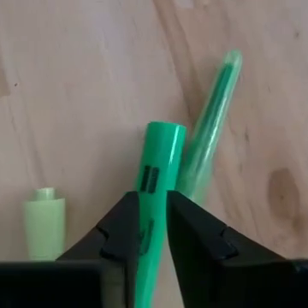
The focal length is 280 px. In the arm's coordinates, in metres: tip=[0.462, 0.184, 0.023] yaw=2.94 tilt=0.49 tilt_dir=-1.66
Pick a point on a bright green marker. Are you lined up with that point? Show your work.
Bright green marker: pixel (151, 172)
Spot straight below the gripper: (154, 200)
Error right in the image ~ -0.001 m
Error up in the image ~ 0.012 m
Image right, in the arm's axes = (cos(yaw), sin(yaw)) = (cos(2.94), sin(2.94)) = (-0.980, 0.200)
Image up, in the arm's axes = (-sin(yaw), cos(yaw)) = (-0.200, -0.980)
Move = error right * image right + error up * image up = -0.001 * (-0.980, 0.200) + 0.012 * (-0.200, -0.980) = (-0.001, -0.012) m
Goal = tip + move = (0.462, 0.184) + (-0.001, -0.012) = (0.461, 0.172) m
Length of the move = sqrt((-0.001)**2 + (-0.012)**2) = 0.012 m
Lined up (within 0.02 m)? 0.012 < 0.02, so yes
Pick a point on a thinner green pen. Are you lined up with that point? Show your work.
Thinner green pen: pixel (211, 112)
Spot straight below the gripper: (154, 200)
Error right in the image ~ 0.027 m
Error up in the image ~ 0.041 m
Image right, in the arm's axes = (cos(yaw), sin(yaw)) = (cos(2.94), sin(2.94)) = (-0.980, 0.200)
Image up, in the arm's axes = (-sin(yaw), cos(yaw)) = (-0.200, -0.980)
Move = error right * image right + error up * image up = 0.027 * (-0.980, 0.200) + 0.041 * (-0.200, -0.980) = (-0.035, -0.035) m
Goal = tip + move = (0.462, 0.184) + (-0.035, -0.035) = (0.427, 0.149) m
Length of the move = sqrt((-0.035)**2 + (-0.035)**2) = 0.049 m
Lined up (within 0.02 m)? 0.049 >= 0.02, so no
